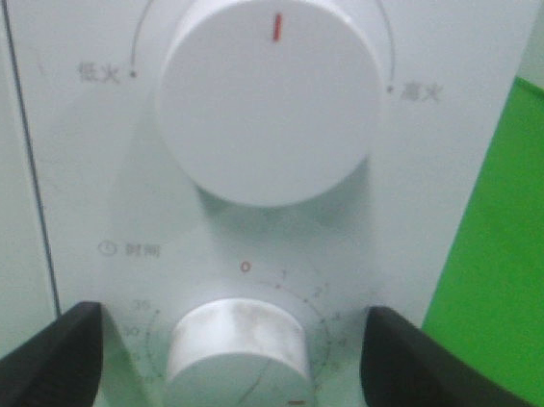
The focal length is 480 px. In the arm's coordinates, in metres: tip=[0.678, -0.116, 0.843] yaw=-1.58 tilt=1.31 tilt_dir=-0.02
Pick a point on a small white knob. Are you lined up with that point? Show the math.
Small white knob: pixel (237, 370)
Spot straight below the gripper: (237, 337)
Error right in the picture ≈ -0.001 m
Error up in the picture ≈ -0.011 m
Picture right, in the arm's axes = (cos(yaw), sin(yaw)) = (cos(-1.58), sin(-1.58)) = (-0.009, -1.000)
Picture up, in the arm's axes = (-sin(yaw), cos(yaw)) = (1.000, -0.009)
Move = error right * picture right + error up * picture up = -0.001 * (-0.009, -1.000) + (-0.011) * (1.000, -0.009) = (-0.011, 0.001) m
New position = tip + move = (0.678, -0.116) + (-0.011, 0.001) = (0.667, -0.115) m
Length of the move = sqrt((-0.011)^2 + 0.001^2) = 0.011 m
Lined up (within 0.02 m)? 0.011 < 0.02, so yes
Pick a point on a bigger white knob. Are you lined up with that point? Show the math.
Bigger white knob: pixel (271, 95)
Spot straight below the gripper: (237, 337)
Error right in the picture ≈ 0.000 m
Error up in the picture ≈ -0.005 m (measured in the arm's xy plane; from this camera angle, the point appears above the landing spot)
Picture right, in the arm's axes = (cos(yaw), sin(yaw)) = (cos(-1.58), sin(-1.58)) = (-0.009, -1.000)
Picture up, in the arm's axes = (-sin(yaw), cos(yaw)) = (1.000, -0.009)
Move = error right * picture right + error up * picture up = 0.000 * (-0.009, -1.000) + (-0.005) * (1.000, -0.009) = (-0.005, 0.000) m
New position = tip + move = (0.678, -0.116) + (-0.005, 0.000) = (0.673, -0.116) m
Length of the move = sqrt((-0.005)^2 + 0.000^2) = 0.005 m
Lined up (within 0.02 m)? 0.005 < 0.02, so yes
